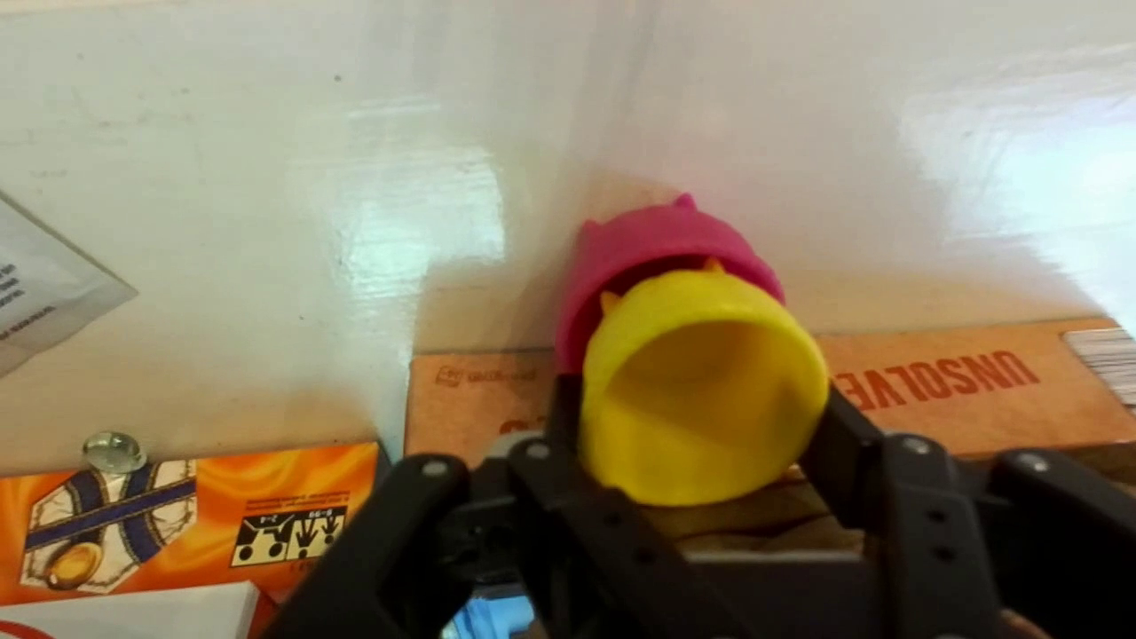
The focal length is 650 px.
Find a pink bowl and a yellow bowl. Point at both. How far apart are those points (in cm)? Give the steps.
Pink bowl: pixel (661, 234), depth ≈ 15.8 cm
Yellow bowl: pixel (701, 391), depth ≈ 17.5 cm
Difference across the image ≈ 4.2 cm
Depth difference = 17.5 − 15.8 = 1.7 cm
Distance = √(difference across the image² + depth difference²) = √(4.2² + 1.7²) = 4.5 cm
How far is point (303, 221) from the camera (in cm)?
17.2
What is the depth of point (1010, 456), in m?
0.119
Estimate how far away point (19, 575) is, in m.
0.198
